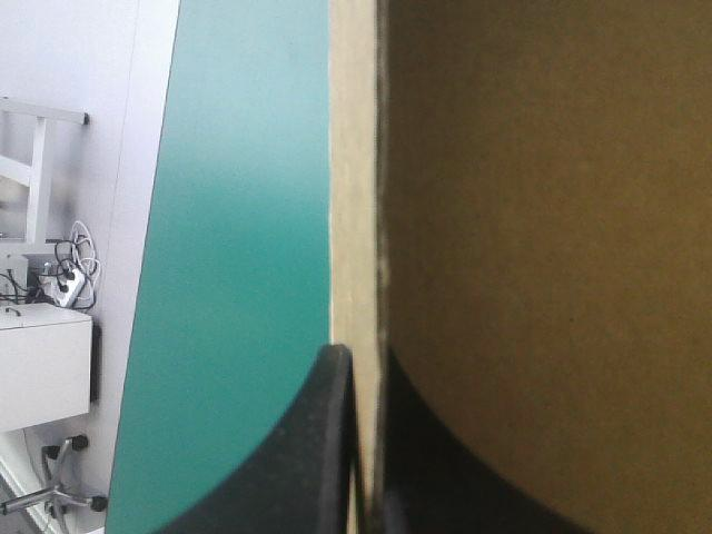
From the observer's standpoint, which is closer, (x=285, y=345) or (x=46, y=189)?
(x=285, y=345)

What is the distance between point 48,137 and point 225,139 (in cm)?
257.7

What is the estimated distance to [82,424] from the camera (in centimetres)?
257.9

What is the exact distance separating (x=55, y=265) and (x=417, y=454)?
3078 millimetres

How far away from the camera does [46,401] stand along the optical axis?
2.373m

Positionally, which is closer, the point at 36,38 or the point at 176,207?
the point at 176,207

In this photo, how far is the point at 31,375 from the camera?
7.624 ft

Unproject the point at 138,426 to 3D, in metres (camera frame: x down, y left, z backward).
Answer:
(0.182, 0.207, -0.539)

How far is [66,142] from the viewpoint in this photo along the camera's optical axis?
268.3 centimetres

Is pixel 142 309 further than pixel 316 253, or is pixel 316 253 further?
pixel 142 309

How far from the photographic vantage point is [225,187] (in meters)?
0.456

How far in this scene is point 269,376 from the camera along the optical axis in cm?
41.2

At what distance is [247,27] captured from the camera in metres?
0.440

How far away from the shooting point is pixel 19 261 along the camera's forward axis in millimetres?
2780

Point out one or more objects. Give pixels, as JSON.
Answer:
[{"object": "box wall", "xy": [533, 221]}]

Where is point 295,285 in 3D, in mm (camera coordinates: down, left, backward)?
(33, 40, -396)

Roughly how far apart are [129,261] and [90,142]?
0.630 m

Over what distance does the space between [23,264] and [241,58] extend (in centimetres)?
283.8
